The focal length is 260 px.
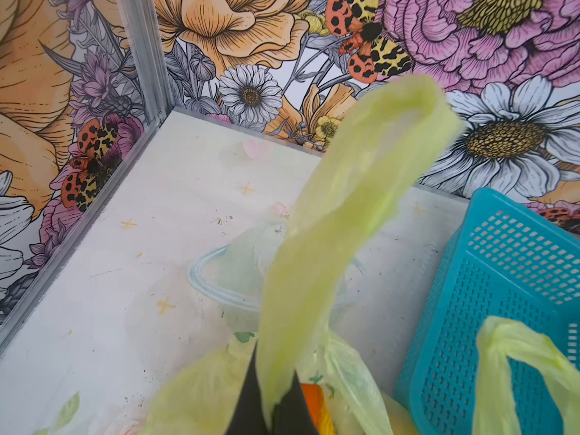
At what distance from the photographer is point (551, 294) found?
0.463 m

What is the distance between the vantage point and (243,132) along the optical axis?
55.3 cm

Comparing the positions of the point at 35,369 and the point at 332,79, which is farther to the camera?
the point at 332,79

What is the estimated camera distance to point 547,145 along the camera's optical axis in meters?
0.457

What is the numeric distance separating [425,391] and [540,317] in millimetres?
252

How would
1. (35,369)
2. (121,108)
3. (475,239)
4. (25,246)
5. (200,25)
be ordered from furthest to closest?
(475,239), (121,108), (200,25), (25,246), (35,369)

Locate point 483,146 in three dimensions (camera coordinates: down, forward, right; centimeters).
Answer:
(-11.9, 48.3, 33.9)

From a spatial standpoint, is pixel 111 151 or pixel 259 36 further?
pixel 111 151

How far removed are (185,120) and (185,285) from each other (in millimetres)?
316

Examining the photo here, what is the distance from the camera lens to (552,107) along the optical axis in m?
0.409

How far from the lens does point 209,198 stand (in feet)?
1.456

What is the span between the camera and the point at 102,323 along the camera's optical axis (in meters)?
0.330

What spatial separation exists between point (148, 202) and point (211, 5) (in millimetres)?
306

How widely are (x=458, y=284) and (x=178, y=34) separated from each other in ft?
2.025

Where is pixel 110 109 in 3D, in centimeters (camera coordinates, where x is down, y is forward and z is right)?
(-17.1, 41.4, -30.5)

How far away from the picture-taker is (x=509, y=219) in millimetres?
435

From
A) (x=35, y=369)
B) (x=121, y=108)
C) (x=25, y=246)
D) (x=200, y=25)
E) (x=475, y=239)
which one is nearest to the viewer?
(x=35, y=369)

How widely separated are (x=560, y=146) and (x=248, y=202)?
51.8cm

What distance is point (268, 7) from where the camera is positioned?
1.221ft

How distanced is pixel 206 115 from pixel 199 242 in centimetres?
28.8

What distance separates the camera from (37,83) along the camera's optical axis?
0.285 meters

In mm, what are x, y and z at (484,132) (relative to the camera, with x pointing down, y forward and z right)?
(-135, 462, 327)
